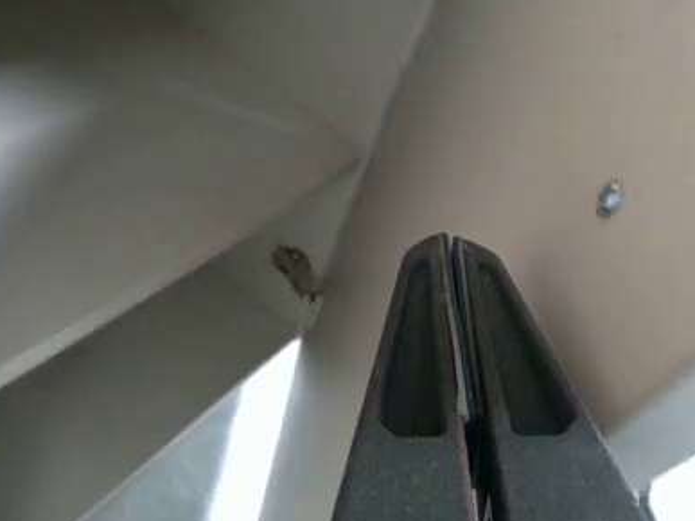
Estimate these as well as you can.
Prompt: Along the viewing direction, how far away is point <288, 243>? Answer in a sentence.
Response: The range from the camera to point <288, 243> is 65.7 centimeters.

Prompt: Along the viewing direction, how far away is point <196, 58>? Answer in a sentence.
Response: The range from the camera to point <196, 58> is 55.1 centimeters.

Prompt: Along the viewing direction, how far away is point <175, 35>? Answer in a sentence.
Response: The range from the camera to point <175, 35> is 56.2 centimeters.

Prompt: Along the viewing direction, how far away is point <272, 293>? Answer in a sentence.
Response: The range from the camera to point <272, 293> is 70.9 centimeters.

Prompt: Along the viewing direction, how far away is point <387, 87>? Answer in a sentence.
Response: The range from the camera to point <387, 87> is 49.6 centimeters.

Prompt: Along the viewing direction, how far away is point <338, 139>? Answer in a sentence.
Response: The range from the camera to point <338, 139> is 54.7 centimeters.

